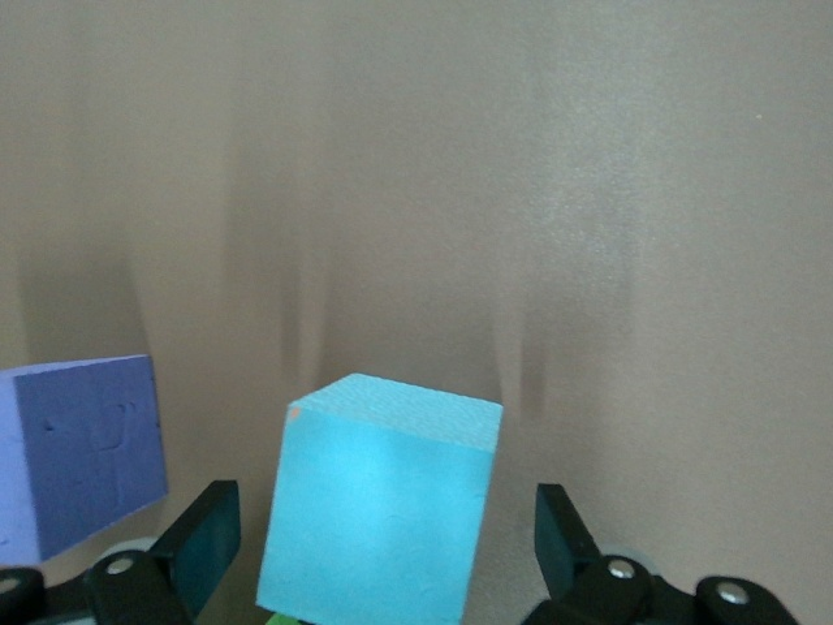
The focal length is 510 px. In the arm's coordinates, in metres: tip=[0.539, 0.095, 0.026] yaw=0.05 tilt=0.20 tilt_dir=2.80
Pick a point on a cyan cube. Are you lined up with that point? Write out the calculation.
Cyan cube: at (378, 514)
Going straight down, the gripper lands at: (388, 508)
Error right in the picture ≈ 0.003 m
Error up in the picture ≈ 0.009 m
Picture right, in the arm's axes = (cos(yaw), sin(yaw)) = (cos(0.05), sin(0.05)) = (0.999, 0.050)
Picture up, in the arm's axes = (-sin(yaw), cos(yaw)) = (-0.050, 0.999)
Move = error right × picture right + error up × picture up = 0.003 × (0.999, 0.050) + 0.009 × (-0.050, 0.999) = (0.003, 0.009) m
Goal = tip + move = (0.539, 0.095) + (0.003, 0.009) = (0.542, 0.104) m
Distance to move = √(0.003² + 0.009²) = 0.009 m
Lined up (within 0.02 m)? 0.009 < 0.02, so yes
